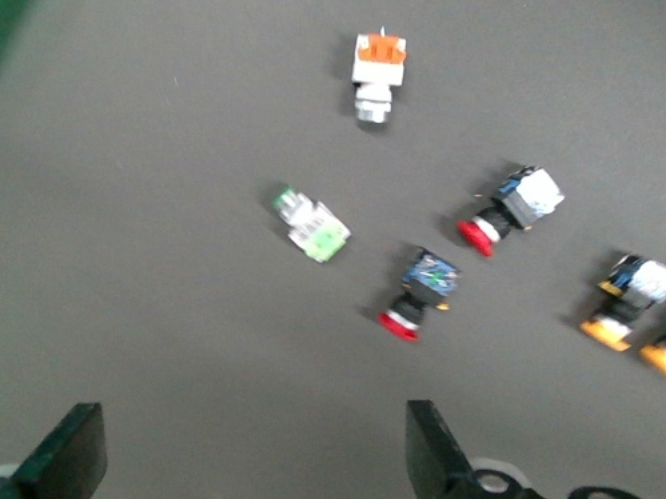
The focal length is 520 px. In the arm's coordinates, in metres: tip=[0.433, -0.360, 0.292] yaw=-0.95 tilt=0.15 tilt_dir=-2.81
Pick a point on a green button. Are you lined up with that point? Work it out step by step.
Green button: pixel (312, 226)
Where the gripper would land: (291, 240)
Error right in the image ≈ 0.018 m
Error up in the image ≈ 0.013 m
Image right, in the arm's axes = (cos(yaw), sin(yaw)) = (cos(-0.95), sin(-0.95)) = (0.582, -0.813)
Image up, in the arm's axes = (-sin(yaw), cos(yaw)) = (0.813, 0.582)
Move = error right × image right + error up × image up = 0.018 × (0.582, -0.813) + 0.013 × (0.813, 0.582) = (0.021, -0.007) m
Goal = tip + move = (0.433, -0.360) + (0.021, -0.007) = (0.454, -0.367) m
Length of the move = √(0.021² + (-0.007)²) = 0.022 m
Lined up (within 0.02 m)? 0.022 ≥ 0.02, so no
